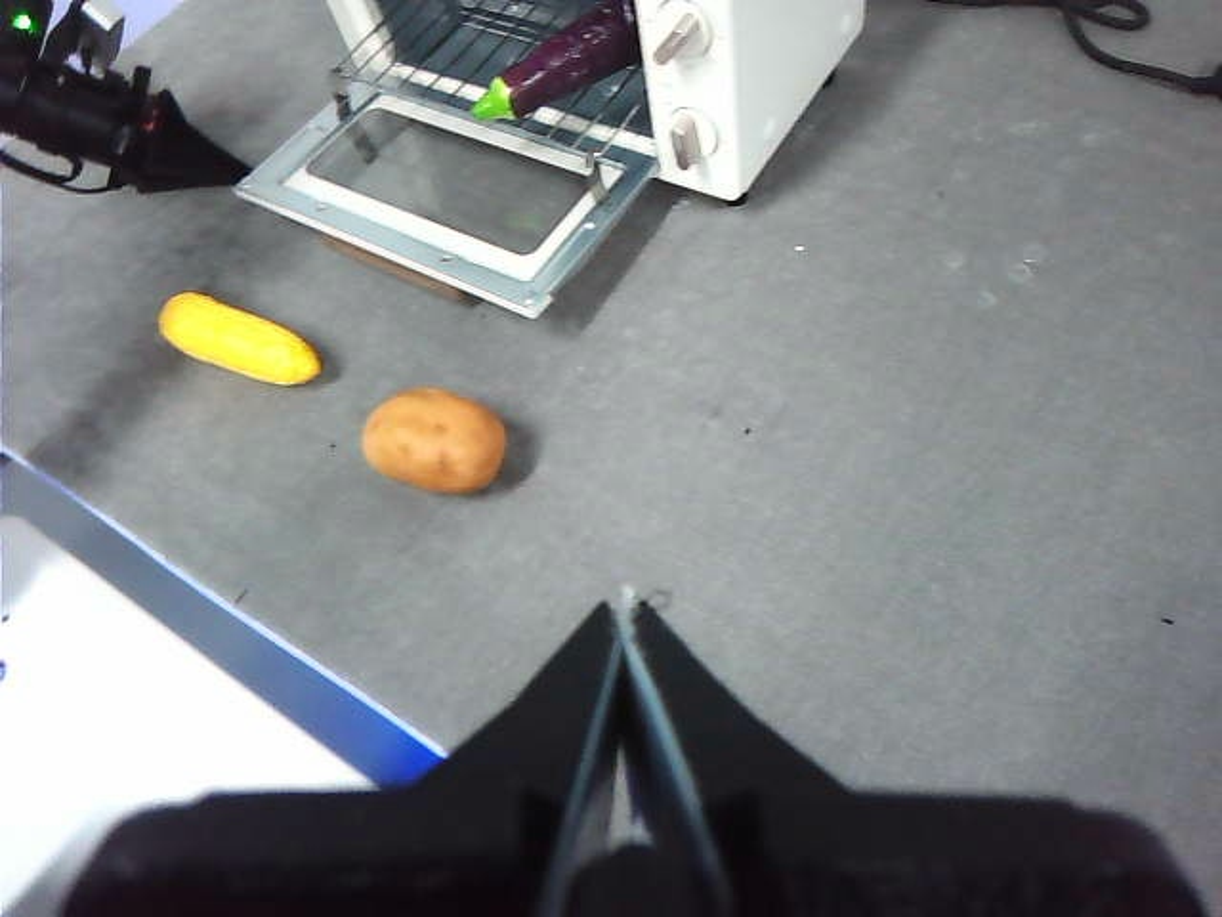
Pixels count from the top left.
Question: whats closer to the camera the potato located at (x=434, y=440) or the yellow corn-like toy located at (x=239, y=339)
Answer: The potato, I think.

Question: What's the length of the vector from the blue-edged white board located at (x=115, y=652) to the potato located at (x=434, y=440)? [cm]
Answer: approx 23.7 cm

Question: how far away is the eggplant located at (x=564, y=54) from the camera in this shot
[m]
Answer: The camera is 0.582 m from the eggplant located at (x=564, y=54).

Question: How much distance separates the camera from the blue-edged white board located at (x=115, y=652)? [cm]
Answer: Roughly 52.7 cm from the viewpoint.

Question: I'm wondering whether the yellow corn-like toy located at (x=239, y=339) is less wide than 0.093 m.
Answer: Yes

